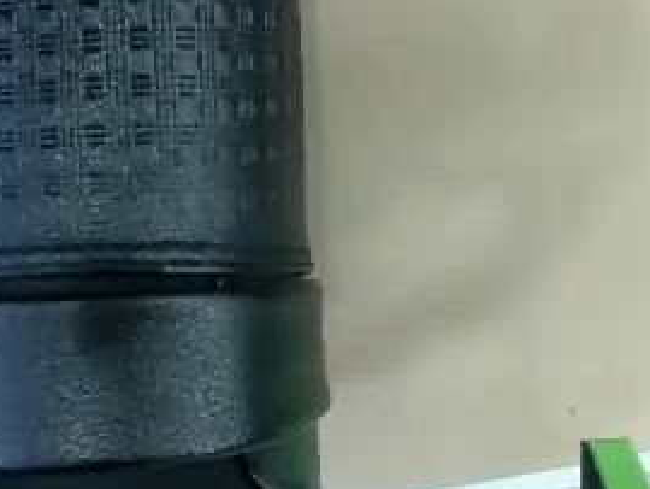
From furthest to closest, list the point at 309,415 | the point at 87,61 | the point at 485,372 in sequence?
the point at 485,372
the point at 309,415
the point at 87,61

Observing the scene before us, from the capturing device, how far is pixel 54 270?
0.109 m

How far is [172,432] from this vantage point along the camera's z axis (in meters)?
0.111

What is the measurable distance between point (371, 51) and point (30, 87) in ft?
0.286

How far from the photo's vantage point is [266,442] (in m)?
0.120

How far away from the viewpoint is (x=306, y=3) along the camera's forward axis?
0.553ft

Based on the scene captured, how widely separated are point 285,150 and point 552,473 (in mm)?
454

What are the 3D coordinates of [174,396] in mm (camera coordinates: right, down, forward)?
(-19, 20, 111)

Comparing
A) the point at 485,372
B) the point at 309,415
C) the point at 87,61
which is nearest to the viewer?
the point at 87,61

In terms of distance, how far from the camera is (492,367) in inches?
9.61

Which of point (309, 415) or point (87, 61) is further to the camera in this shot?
point (309, 415)

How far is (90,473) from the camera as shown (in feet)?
0.359

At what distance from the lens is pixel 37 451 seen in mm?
107

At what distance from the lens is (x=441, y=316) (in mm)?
229

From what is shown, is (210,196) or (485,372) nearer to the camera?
(210,196)

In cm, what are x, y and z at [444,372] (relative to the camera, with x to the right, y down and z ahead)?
(3.3, 3.6, 24.3)

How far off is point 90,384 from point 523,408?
0.178 metres

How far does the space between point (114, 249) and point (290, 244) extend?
2.8 centimetres

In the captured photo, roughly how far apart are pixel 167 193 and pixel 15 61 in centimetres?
2.6

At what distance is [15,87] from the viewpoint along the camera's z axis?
0.106 m

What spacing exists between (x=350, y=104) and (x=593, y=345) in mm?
109

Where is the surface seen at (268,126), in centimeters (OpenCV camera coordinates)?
(-0.8, -1.6, 12.2)
